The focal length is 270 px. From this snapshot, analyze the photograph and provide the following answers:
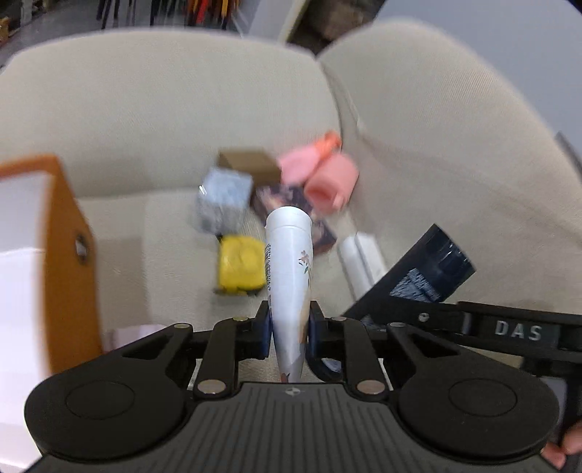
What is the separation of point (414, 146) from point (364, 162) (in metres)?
0.080

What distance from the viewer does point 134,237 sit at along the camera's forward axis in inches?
9.44

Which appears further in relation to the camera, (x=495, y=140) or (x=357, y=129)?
(x=357, y=129)

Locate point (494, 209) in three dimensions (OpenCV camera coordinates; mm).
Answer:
(212, -43, 238)

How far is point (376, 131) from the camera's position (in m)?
0.351

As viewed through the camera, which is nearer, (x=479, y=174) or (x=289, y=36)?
(x=479, y=174)

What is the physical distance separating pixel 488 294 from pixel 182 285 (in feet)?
1.025

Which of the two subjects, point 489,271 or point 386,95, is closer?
point 489,271

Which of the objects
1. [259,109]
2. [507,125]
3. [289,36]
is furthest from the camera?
[289,36]

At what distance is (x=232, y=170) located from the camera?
293mm

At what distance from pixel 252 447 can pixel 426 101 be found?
394 millimetres

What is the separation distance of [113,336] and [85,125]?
0.796 feet

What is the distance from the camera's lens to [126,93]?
237 mm

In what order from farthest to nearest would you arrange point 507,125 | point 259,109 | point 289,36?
point 289,36 → point 259,109 → point 507,125

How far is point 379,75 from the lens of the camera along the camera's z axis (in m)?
0.351

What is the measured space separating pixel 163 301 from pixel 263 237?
129 mm

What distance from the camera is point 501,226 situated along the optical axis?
232 mm

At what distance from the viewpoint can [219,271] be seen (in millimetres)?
239

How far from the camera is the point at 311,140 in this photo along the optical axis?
0.371 metres

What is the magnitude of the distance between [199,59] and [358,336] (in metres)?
0.373

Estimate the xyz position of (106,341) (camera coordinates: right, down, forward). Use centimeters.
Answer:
(-16.4, 7.8, 17.6)

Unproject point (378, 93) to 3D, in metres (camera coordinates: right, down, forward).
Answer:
(0.118, -0.236, 0.350)

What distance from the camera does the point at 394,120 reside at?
1.085ft
